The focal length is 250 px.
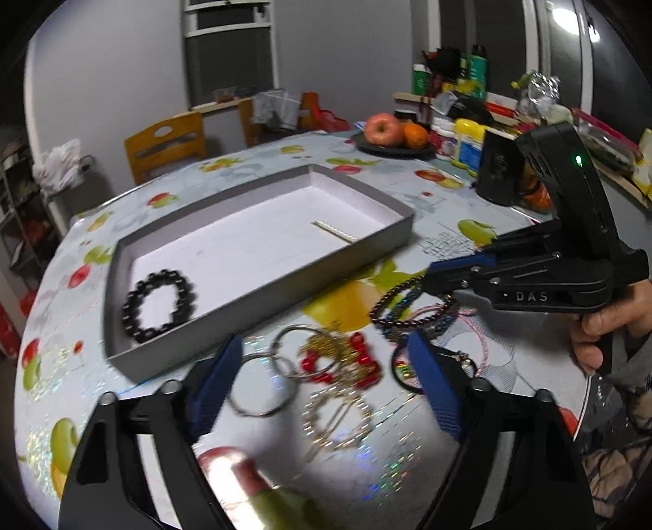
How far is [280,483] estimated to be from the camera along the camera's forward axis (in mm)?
97

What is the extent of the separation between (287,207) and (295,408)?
249 millimetres

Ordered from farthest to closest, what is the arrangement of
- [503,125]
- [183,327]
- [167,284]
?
[503,125]
[167,284]
[183,327]

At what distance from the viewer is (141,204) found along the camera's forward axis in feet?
1.308

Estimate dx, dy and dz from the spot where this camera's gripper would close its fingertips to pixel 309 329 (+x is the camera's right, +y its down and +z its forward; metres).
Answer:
(-0.012, 0.009, 0.048)

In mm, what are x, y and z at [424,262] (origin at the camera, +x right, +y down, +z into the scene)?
(95, -7, 230)

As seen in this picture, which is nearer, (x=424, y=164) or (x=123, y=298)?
(x=123, y=298)

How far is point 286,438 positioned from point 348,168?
1.435 ft

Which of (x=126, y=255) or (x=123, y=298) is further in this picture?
(x=126, y=255)

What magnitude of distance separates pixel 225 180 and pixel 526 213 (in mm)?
547

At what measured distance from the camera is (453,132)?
0.445 m

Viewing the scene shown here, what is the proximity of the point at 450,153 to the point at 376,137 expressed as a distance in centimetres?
18.0

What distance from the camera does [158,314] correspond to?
7.36 inches

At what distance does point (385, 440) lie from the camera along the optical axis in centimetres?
11.5

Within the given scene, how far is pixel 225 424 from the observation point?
0.407 feet

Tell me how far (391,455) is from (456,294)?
0.470 feet

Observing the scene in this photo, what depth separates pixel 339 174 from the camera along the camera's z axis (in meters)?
0.311

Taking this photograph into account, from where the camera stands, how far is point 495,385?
0.425 ft

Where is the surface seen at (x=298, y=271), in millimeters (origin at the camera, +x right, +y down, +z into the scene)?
(-20, 1, 175)

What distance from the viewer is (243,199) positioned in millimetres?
315

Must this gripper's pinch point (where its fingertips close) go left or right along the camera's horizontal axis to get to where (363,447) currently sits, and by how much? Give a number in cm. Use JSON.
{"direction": "right", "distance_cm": 2.1}

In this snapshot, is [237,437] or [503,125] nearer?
[237,437]

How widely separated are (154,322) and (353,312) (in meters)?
0.172

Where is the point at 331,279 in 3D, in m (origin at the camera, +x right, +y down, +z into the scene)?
(0.004, 0.008, 0.207)

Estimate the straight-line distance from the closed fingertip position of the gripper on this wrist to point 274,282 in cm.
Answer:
5.7

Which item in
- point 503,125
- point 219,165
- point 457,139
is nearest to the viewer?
point 457,139

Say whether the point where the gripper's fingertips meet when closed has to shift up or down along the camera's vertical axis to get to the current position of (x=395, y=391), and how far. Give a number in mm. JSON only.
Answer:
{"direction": "down", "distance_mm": 41}
